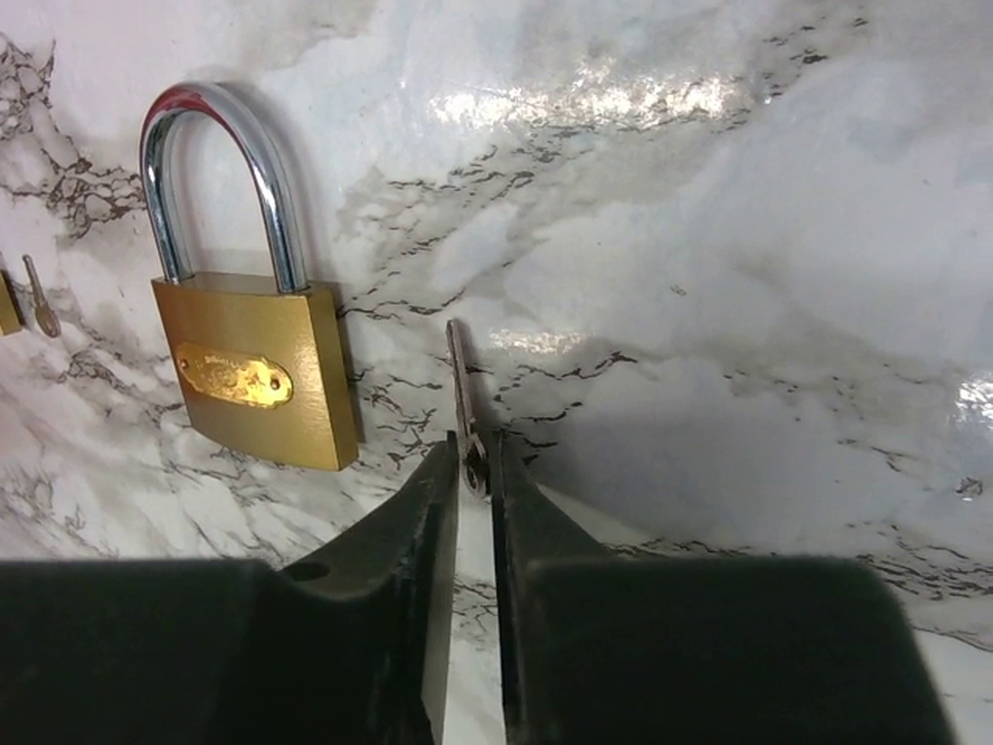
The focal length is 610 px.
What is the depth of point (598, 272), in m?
0.12
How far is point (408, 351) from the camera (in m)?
0.16
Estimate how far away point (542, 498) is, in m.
0.11
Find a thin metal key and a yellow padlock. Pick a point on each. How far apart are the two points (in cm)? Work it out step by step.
Thin metal key: pixel (474, 461), depth ≈ 15.3 cm
Yellow padlock: pixel (253, 340), depth ≈ 15.9 cm
Offset across the image ≈ 6.6 cm
Depth offset = 15.9 − 15.3 = 0.6 cm
Distance = √(offset across the image² + depth offset²) = √(6.6² + 0.6²) = 6.6 cm
